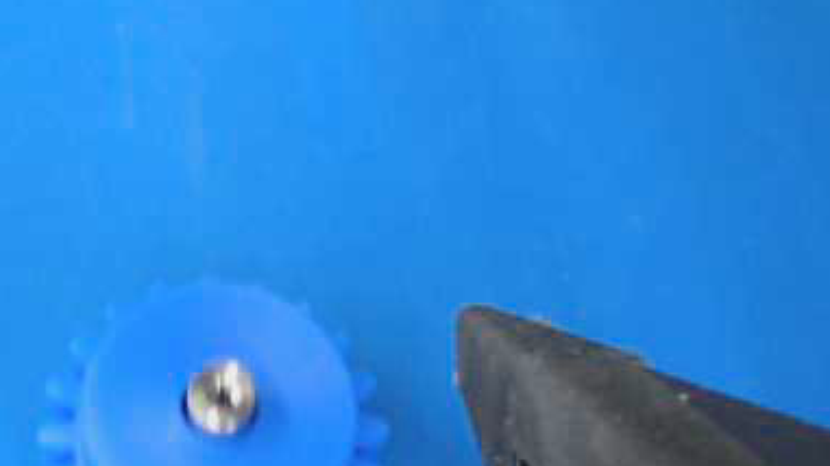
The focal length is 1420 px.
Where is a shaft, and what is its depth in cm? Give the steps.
Pixel: (221, 395)
Endpoints: (197, 423), (246, 373)
Apparent size = sqrt((246 - 197)^2 + (423 - 373)^2) = 70 px
Real size ≈ 1.2 cm
Depth = focal length * real size / apparent size = 1420 * 1.2 / 70 = 24.3 cm
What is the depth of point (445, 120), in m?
0.321
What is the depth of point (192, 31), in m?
0.326
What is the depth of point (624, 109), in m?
0.325
